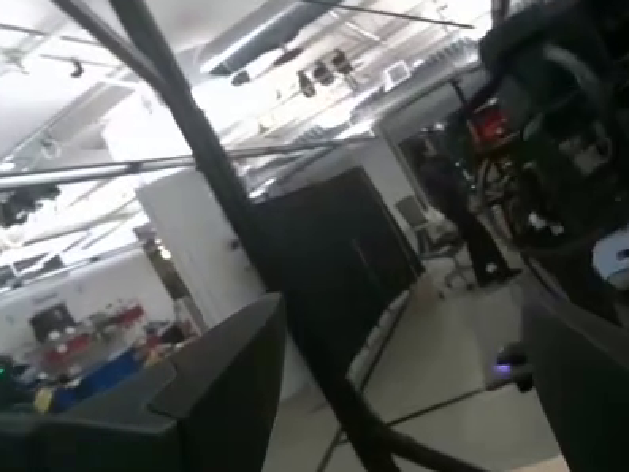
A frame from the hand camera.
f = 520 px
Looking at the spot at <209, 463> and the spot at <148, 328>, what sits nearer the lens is the spot at <209, 463>.
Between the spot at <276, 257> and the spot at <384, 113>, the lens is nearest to the spot at <276, 257>.
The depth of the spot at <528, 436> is 2.40 metres.
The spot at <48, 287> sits 4.12 metres from the camera.
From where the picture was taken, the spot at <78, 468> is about 0.04 metres away.
